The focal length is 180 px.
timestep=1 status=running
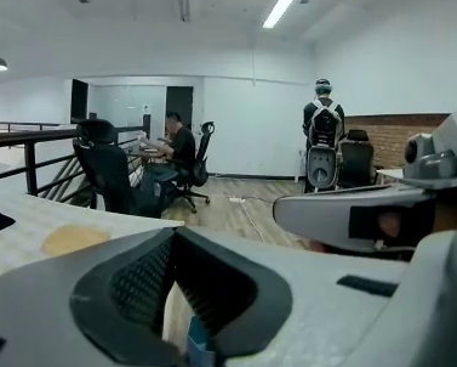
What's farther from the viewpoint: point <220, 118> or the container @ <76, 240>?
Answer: point <220, 118>
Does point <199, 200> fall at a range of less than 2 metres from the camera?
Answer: no
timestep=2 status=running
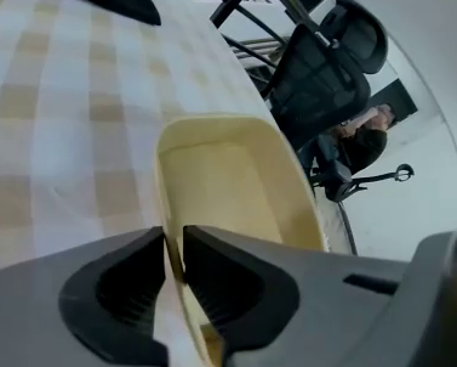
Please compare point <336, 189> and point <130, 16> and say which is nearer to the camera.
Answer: point <130, 16>
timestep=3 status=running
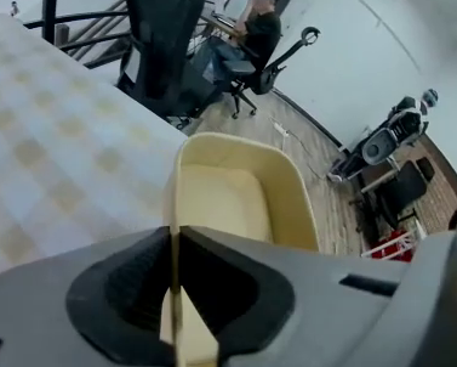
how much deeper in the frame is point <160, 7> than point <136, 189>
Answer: 0.20 metres
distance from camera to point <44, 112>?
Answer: 0.16 metres
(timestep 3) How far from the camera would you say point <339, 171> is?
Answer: 2.77 metres
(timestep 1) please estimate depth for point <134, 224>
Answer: 0.60 metres
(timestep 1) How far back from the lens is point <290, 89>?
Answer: 3.81 metres
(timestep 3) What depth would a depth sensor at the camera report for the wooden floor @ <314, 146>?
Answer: 2.89 metres
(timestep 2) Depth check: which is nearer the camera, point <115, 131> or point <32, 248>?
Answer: point <32, 248>
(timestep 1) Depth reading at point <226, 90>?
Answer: 3.68 metres
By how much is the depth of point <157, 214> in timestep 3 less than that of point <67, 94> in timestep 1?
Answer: 2.84 metres
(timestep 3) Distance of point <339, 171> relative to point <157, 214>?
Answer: 3.10 metres
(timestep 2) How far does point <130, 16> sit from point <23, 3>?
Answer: 0.15 metres
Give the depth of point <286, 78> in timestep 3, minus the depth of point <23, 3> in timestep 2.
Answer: 3.04 metres
